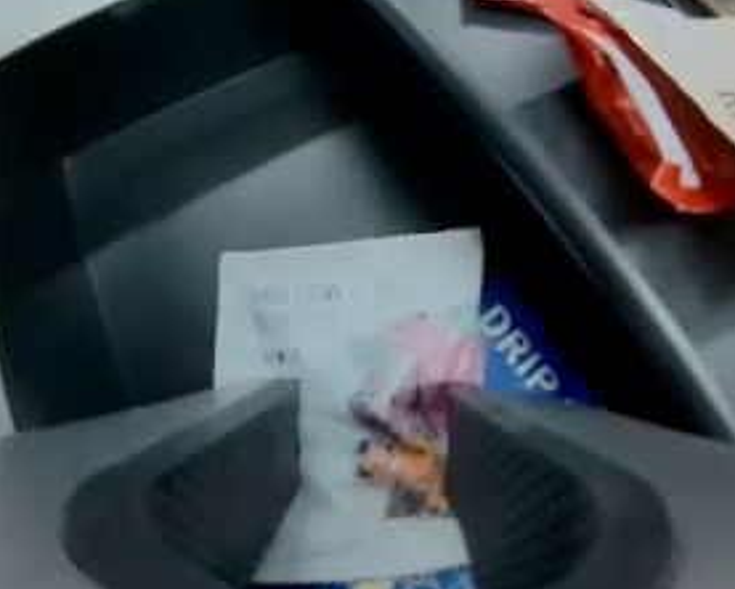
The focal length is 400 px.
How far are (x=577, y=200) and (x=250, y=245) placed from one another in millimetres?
104

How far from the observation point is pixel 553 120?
3.28 inches

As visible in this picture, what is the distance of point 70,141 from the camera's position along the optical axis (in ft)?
0.444

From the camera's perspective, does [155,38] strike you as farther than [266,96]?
No

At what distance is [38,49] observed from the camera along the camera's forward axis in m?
0.094

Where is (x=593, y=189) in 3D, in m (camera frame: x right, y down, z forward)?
(0.049, -0.021, 0.078)

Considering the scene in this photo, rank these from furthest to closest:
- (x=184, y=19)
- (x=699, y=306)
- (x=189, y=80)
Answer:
(x=189, y=80), (x=184, y=19), (x=699, y=306)

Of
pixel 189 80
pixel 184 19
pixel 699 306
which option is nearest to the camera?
pixel 699 306

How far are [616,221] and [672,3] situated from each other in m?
0.126

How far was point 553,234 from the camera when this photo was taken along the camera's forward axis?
7.8cm

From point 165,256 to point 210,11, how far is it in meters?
0.090

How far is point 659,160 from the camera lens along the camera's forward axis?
0.072 meters

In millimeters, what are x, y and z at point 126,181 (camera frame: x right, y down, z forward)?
(-95, -40, 139)

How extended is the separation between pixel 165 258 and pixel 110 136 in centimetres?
6.5

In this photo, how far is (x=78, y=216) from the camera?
0.443ft

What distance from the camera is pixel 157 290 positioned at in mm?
131

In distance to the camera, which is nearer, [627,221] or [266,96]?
[627,221]

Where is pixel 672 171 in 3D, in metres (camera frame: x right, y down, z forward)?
(0.067, -0.024, 0.072)

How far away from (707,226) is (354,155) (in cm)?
11.7

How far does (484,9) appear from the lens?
93 millimetres

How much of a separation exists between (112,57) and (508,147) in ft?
0.452

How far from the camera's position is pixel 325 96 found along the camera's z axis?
151 mm

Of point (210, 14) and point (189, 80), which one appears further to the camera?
point (189, 80)
